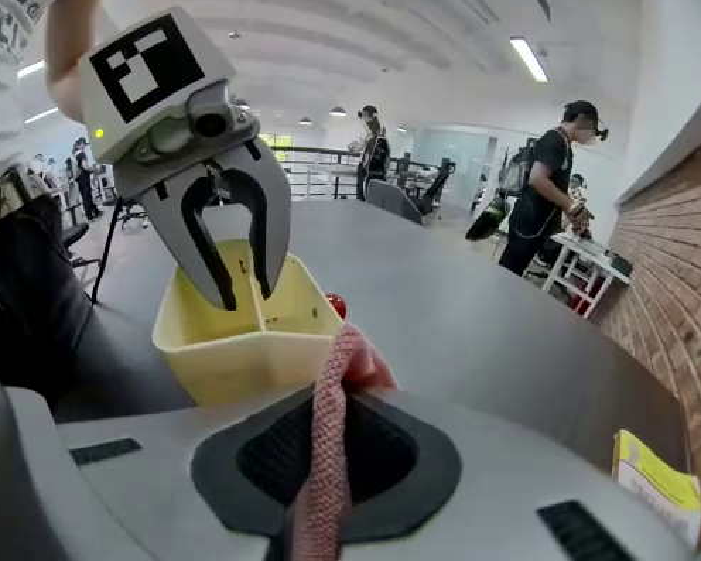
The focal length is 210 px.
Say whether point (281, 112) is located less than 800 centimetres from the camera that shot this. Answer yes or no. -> yes
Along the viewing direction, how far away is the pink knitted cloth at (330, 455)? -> around 7.6 centimetres
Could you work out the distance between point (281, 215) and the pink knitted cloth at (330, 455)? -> around 14.4 centimetres
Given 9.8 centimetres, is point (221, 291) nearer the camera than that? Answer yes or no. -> no
